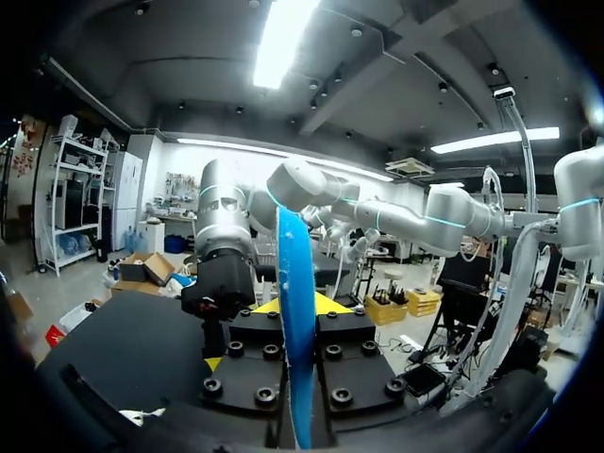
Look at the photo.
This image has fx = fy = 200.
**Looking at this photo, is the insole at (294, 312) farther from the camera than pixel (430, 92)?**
no

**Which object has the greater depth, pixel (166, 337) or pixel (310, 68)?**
pixel (310, 68)

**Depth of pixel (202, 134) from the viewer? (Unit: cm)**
374

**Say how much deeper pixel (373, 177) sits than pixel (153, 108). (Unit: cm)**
258

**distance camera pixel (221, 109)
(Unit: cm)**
380

